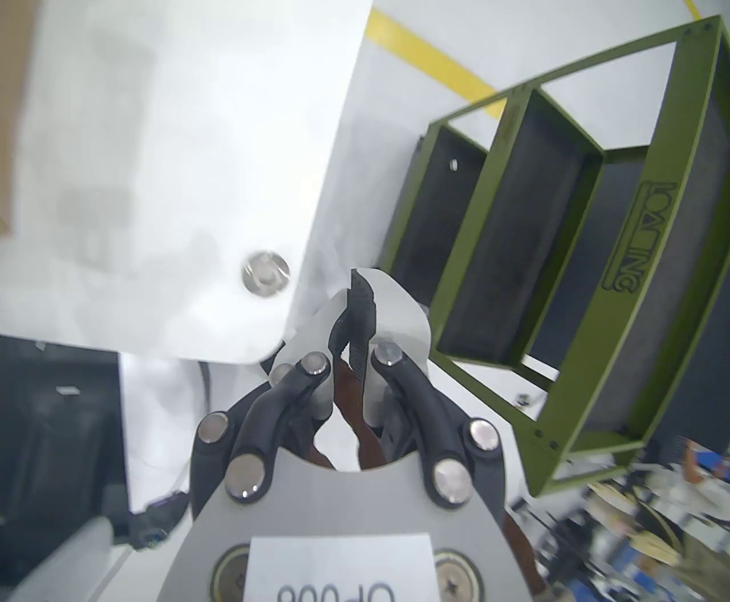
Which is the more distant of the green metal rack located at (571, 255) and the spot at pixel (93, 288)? The green metal rack located at (571, 255).
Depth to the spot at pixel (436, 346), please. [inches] ~25.4 inches.
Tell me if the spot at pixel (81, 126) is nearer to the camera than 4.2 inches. No.
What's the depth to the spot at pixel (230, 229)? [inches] ~12.2 inches.
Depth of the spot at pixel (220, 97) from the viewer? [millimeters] ~270 millimeters.
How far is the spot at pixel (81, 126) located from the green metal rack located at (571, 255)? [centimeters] ~100.6 centimeters.
